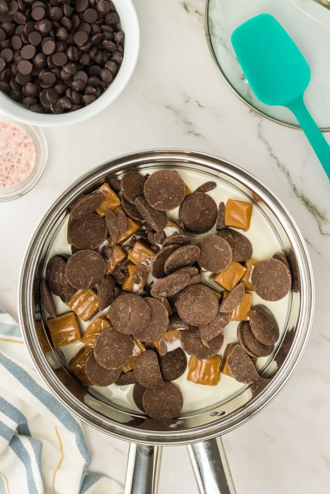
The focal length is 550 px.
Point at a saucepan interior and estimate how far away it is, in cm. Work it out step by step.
Position in the image: (193, 418)
Edge pixels: (72, 412), (274, 197)
Size in pixels = √((274 - 72)² + (412 - 197)²) = 295 px
True size ≈ 20.5 cm
Depth = focal length × true size / size in pixels = 550 × 20.5 / 295 = 38.2 cm
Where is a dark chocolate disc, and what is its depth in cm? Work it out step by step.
Position in the image: (198, 344)
Edge pixels: (180, 339), (220, 348)
Size in pixels = √((220 - 180)² + (348 - 339)²) = 41 px
True size ≈ 3.0 cm
Depth = focal length × true size / size in pixels = 550 × 3.0 / 41 = 40.2 cm
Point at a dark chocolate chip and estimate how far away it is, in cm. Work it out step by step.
Position in the image: (154, 321)
Edge pixels: (149, 341), (160, 301)
Size in pixels = √((160 - 149)² + (341 - 301)²) = 41 px
True size ≈ 2.9 cm
Depth = focal length × true size / size in pixels = 550 × 2.9 / 41 = 38.9 cm
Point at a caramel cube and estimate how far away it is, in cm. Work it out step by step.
Position in the image: (81, 364)
Edge pixels: (79, 380), (84, 346)
Size in pixels = √((84 - 79)² + (380 - 346)²) = 34 px
True size ≈ 2.5 cm
Depth = focal length × true size / size in pixels = 550 × 2.5 / 34 = 40.4 cm
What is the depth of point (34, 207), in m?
0.424
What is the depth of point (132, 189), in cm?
38.8
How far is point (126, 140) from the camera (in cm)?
41.9
